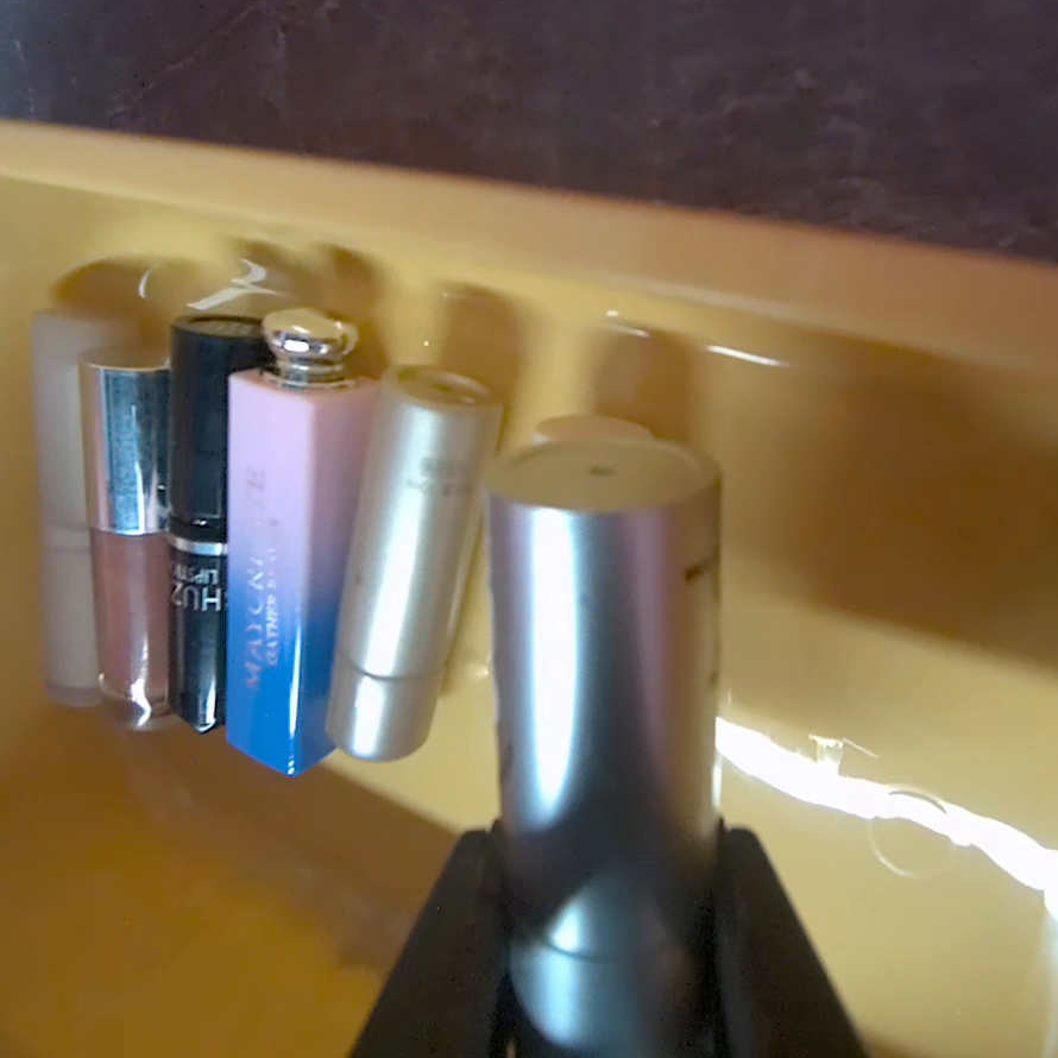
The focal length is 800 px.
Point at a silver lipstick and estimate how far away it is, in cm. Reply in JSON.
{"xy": [609, 666], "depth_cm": 7.2}
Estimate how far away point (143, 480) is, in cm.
15.7
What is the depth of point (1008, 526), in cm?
10.8
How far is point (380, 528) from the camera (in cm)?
13.2
